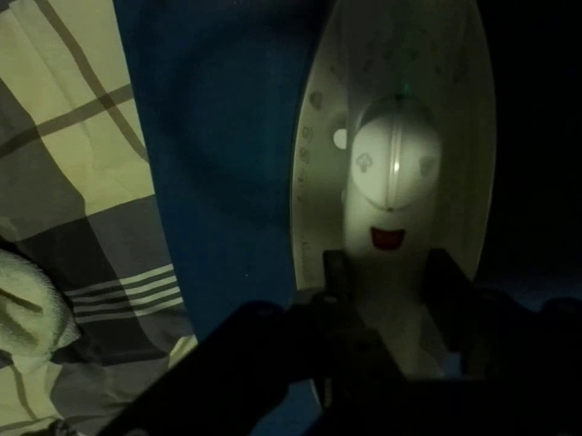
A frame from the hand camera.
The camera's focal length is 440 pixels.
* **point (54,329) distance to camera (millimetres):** 431
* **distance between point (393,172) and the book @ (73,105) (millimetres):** Book not visible
